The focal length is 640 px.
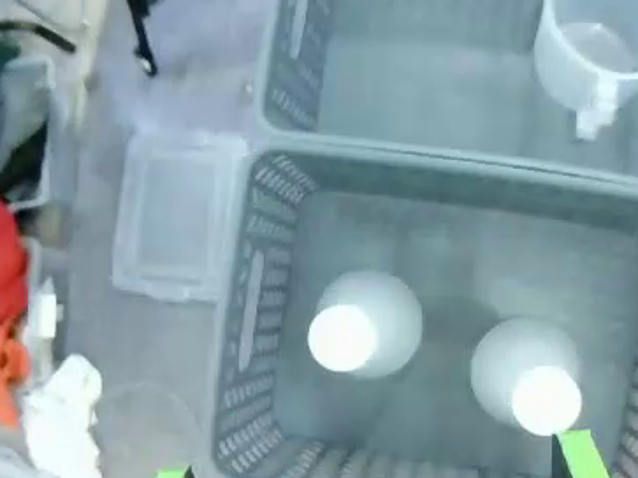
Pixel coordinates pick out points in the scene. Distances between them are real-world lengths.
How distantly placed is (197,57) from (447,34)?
1.117 metres

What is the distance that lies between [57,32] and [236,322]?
1.525m

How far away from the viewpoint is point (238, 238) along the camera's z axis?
1.325 ft

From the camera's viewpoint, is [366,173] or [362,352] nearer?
[362,352]

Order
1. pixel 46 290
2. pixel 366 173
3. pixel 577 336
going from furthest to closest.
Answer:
pixel 46 290 > pixel 577 336 > pixel 366 173

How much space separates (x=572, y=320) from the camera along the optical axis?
467mm

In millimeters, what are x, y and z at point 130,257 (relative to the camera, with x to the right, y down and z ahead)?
(-447, 40, 1477)

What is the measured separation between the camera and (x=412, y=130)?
1.668 feet

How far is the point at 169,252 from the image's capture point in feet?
4.775

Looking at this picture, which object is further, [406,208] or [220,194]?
[220,194]

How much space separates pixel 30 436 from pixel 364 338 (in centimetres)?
140.1

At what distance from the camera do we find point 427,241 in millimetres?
497

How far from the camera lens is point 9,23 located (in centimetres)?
148.7

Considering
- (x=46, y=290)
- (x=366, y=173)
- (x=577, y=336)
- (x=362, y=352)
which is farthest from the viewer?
(x=46, y=290)

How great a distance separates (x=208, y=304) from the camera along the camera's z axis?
1.446 meters

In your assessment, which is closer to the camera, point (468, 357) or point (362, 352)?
point (362, 352)

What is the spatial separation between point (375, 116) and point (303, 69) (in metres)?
0.076

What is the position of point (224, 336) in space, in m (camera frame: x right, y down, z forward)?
(-0.060, 0.061, 0.396)

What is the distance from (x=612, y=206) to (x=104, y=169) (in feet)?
4.519

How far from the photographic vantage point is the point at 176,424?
4.731 feet

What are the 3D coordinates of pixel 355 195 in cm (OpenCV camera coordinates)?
(3.0, -3.5, 51.2)

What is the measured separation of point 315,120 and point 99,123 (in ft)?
3.950

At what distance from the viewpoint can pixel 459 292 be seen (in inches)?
19.20
